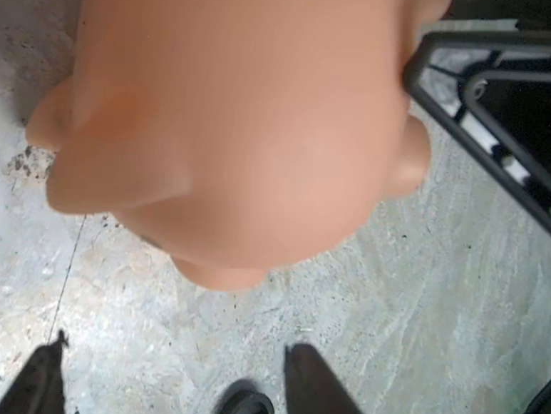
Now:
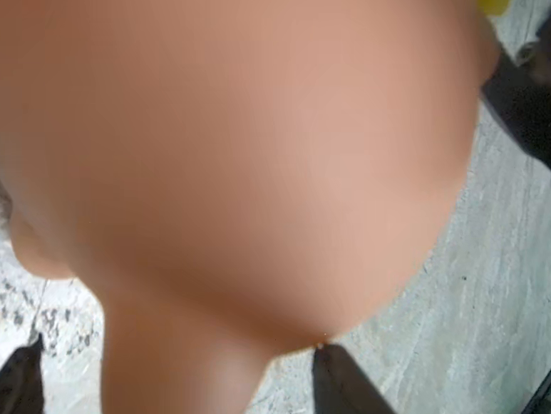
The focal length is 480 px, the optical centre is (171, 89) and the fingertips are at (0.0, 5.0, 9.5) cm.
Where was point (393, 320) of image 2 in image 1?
[397, 269]
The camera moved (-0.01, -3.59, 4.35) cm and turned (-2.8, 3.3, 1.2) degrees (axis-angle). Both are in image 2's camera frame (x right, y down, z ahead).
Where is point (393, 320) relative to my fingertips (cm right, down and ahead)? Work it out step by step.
In image 1: (397, 269)
Lens distortion: small
Corrected for the turn = (397, 269) rotated by (2.8, -3.3, -1.2) degrees = (364, 234)
Shift in y = 234 − 320 = -86 px
Pixels from centre = 234 − 89 = 145 px
Depth = (focal length × move down − pixels from centre × move ahead) / shift = (480 × (-3.59) − 145 × 4.35) / (-86) = (-1723.2 − 630.75) / (-86) = -2353.95 / (-86) = 27.4 cm
Right of the camera ≈ 12.7 cm
Down from the camera ≈ 12.3 cm
Offset = (right, down, depth) − fingertips = (12.7, 12.3, 27.4) − (0.0, 5.0, 9.5) = (12.7, 7.3, 17.9) cm
If I closed now, would that point be between the fingertips? no
